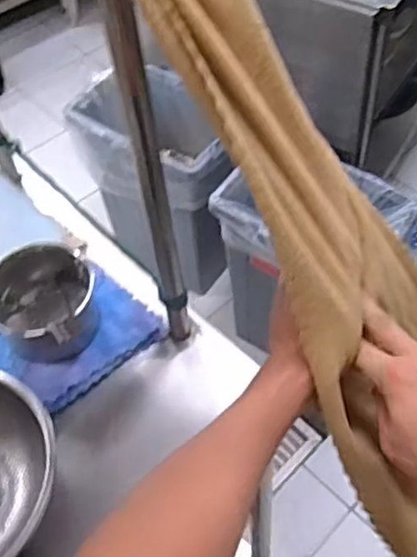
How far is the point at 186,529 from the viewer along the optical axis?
15.45 inches

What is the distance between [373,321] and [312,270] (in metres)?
0.08

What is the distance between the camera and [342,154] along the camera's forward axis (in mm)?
1473

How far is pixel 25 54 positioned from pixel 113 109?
1180mm

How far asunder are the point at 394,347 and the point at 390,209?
36.55 inches

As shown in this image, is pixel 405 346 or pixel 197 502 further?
pixel 405 346

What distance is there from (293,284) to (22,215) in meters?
0.57

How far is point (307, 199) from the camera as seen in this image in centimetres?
43.8

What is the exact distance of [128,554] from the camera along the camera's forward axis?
1.234 ft

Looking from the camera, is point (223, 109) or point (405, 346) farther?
point (405, 346)

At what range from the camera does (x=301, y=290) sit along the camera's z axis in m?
0.44

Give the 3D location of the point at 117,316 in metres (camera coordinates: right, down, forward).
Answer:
(-0.107, 0.044, 0.788)

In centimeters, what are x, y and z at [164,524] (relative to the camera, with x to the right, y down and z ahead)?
(-2.4, 14.2, 38.8)

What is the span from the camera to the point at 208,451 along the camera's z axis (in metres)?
0.43

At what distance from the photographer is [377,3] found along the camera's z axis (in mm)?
1159

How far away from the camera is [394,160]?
1909 mm

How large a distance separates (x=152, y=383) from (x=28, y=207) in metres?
0.32

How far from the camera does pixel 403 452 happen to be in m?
0.42

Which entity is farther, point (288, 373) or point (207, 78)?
point (288, 373)

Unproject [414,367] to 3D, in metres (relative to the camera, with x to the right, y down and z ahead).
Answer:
(0.141, 0.059, 0.432)

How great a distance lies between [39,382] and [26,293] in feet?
0.36
